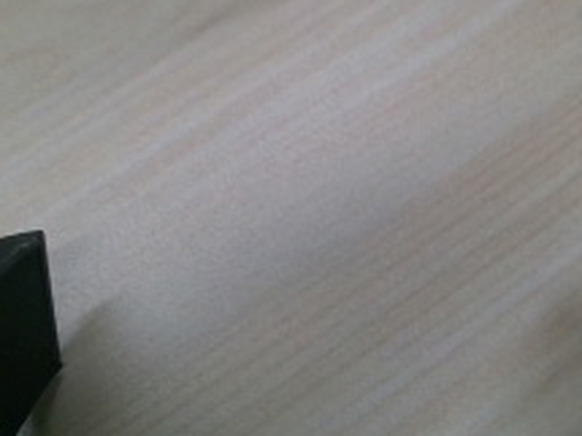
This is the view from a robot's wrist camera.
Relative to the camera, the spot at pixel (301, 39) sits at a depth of 15.4 cm.
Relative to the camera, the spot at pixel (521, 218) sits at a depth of 13.5 cm.
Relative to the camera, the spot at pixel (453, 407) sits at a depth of 12.0 cm.
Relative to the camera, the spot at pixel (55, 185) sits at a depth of 13.7 cm.
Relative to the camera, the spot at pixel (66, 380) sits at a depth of 10.5 cm.
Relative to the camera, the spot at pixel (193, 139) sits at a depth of 14.2 cm.
